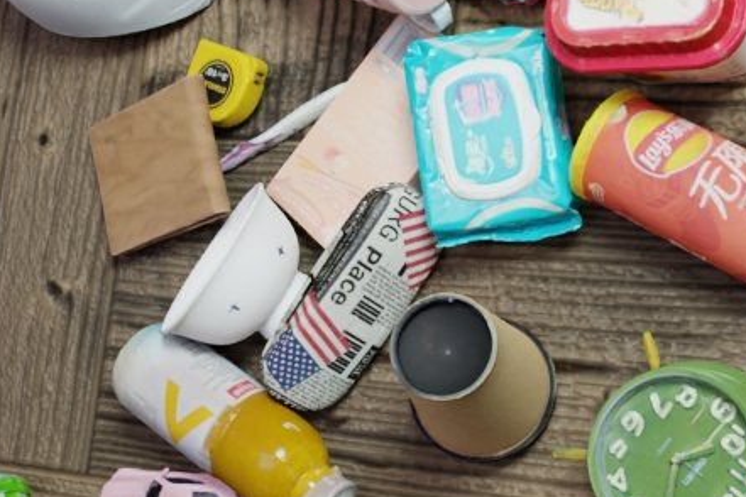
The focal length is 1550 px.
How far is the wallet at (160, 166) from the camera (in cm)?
109.0
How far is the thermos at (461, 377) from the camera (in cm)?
91.6
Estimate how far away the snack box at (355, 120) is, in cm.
102.5
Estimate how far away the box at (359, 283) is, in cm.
100.0
